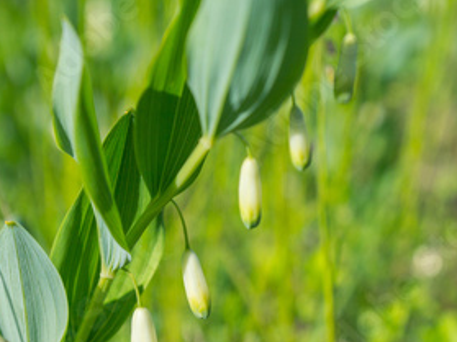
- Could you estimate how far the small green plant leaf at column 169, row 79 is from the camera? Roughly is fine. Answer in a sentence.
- The small green plant leaf at column 169, row 79 has a depth from the camera of 27 centimetres.
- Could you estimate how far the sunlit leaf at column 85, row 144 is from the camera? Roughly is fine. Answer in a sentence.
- The sunlit leaf at column 85, row 144 has a depth from the camera of 26 centimetres.
